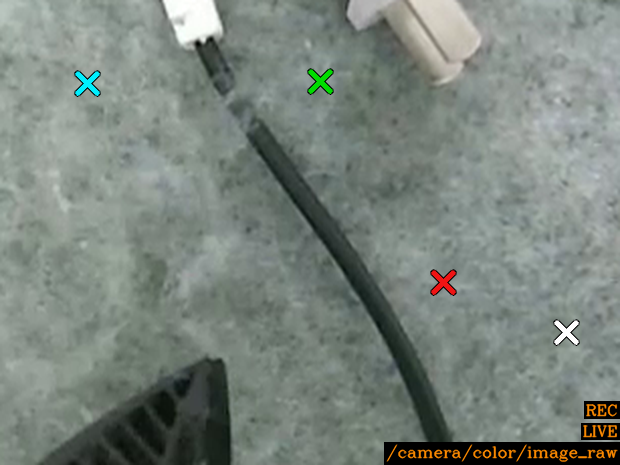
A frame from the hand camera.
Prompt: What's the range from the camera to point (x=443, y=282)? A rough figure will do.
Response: It's 14 cm away.

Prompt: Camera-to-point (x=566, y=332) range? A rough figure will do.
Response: The camera is 14 cm from point (x=566, y=332).

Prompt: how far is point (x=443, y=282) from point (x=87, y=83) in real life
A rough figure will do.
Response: It comes to 6 cm.

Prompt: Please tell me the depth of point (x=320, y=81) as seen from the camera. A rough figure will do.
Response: It's 14 cm away.

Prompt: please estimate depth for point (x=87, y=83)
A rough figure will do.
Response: Maybe 14 cm.

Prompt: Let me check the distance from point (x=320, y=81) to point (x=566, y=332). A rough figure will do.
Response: Close to 6 cm.

